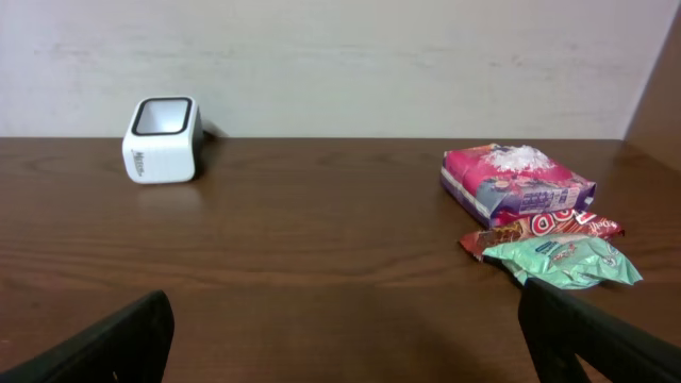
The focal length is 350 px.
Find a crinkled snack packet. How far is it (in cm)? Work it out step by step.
Position in the image: (570, 221)
Edge pixels: (461, 245), (610, 220)
Apparent span = sqrt((610 - 461)^2 + (245 - 220)^2) = 151 px
Real span ≈ 16.2 cm
Distance from the camera = focal length * real span / apparent span = 350 * 16.2 / 151 = 37.5 cm
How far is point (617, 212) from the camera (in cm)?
43.5
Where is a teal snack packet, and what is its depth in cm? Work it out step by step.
Position in the image: (572, 261)
Edge pixels: (502, 261), (629, 261)
Apparent span = 629 - 502 = 127 px
Real span ≈ 10.9 cm
Distance from the camera = focal length * real span / apparent span = 350 * 10.9 / 127 = 30.0 cm
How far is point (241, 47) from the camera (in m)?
0.530
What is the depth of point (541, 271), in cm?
30.1
